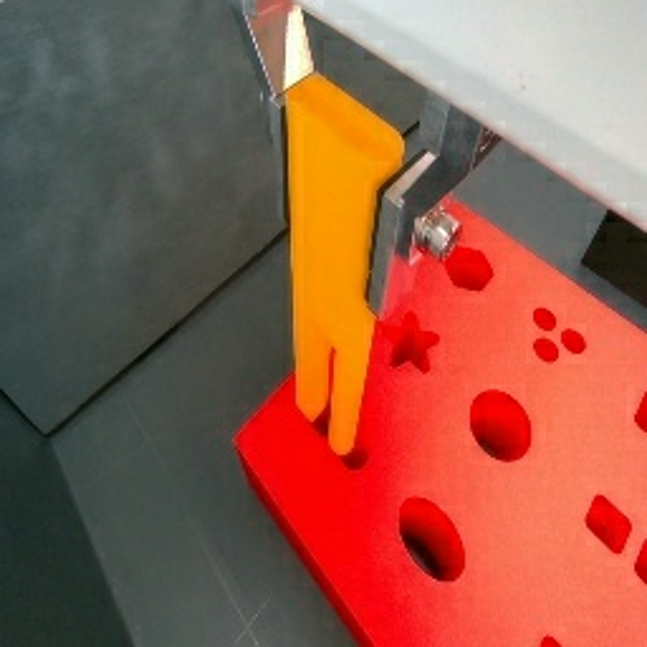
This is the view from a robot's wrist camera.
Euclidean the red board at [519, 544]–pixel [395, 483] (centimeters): 6.6
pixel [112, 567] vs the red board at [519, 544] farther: pixel [112, 567]
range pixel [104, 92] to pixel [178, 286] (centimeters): 12.4
